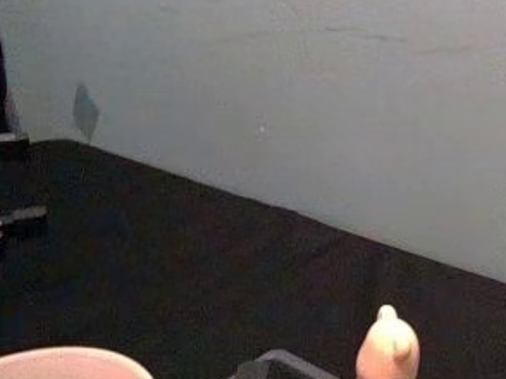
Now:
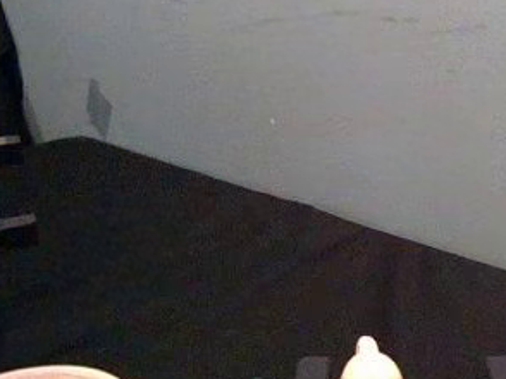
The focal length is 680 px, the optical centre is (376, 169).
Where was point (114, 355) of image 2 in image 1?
[110, 346]
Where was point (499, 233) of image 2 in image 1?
[477, 240]
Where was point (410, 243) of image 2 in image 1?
[392, 248]
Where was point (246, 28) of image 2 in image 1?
[241, 39]
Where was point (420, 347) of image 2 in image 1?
hidden
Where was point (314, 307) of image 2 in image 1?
[302, 305]
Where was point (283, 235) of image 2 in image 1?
[270, 237]
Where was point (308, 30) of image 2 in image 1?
[302, 44]
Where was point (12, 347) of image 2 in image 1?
[9, 337]
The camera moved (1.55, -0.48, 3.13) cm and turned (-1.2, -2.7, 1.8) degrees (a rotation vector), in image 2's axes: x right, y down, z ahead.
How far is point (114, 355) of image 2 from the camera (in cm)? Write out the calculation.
Same point in image 1: (110, 346)
Lens distortion: small
Without the rotation = (110, 346) rotated by (1.2, 2.7, -1.8) degrees = (153, 336)
Shift in x = 153 - 114 = 39 px
Pixels from centre = 153 - 376 = -223 px
Depth = (focal length * move right - pixels from centre * move ahead) / shift = (680 * 1.55 - (-223) * 3.13) / 39 = (1054 - (-697.99)) / 39 = 1751.99 / 39 = 44.9 cm
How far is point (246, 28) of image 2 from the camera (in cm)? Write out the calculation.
Same point in image 1: (241, 39)
Lens distortion: small
Without the rotation = (241, 39) rotated by (1.2, 2.7, -1.8) degrees = (269, 29)
Shift in x = 269 - 246 = 23 px
Pixels from centre = 269 - 376 = -107 px
Depth = (focal length * move right - pixels from centre * move ahead) / shift = (680 * 1.55 - (-107) * 3.13) / 23 = (1054 - (-334.91)) / 23 = 1388.91 / 23 = 60.4 cm
